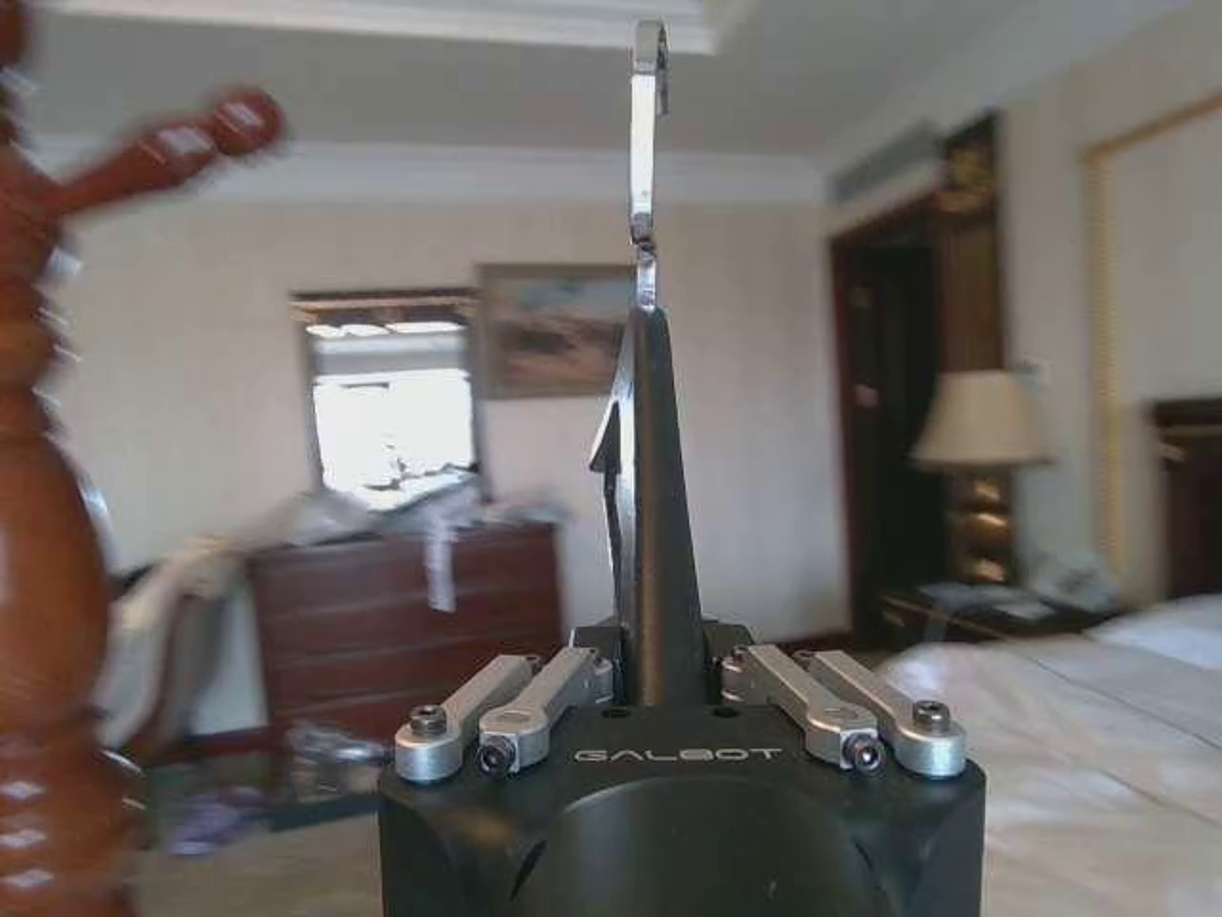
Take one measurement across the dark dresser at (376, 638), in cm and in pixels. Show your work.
Actual size ≈ 111.9 cm
Edges: (262, 650), (560, 621)
Size in the image = sqrt((560 - 262)^2 + (650 - 621)^2) = 299 px
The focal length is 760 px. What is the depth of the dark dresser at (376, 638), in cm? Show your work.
Depth = focal length * actual size / size in the image = 760 * 111.9 / 299 = 284.4 cm
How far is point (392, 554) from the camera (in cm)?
286.7
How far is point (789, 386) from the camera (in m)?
3.87
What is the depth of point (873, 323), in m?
3.83
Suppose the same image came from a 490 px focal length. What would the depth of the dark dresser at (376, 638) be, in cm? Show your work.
Depth = focal length * actual size / size in the image = 490 * 111.9 / 299 = 183.4 cm
